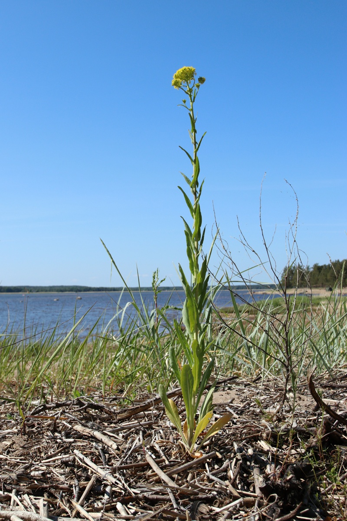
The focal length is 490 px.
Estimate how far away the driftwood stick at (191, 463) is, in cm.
75.5
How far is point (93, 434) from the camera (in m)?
0.845
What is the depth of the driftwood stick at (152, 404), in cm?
92.0
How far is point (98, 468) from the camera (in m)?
0.763
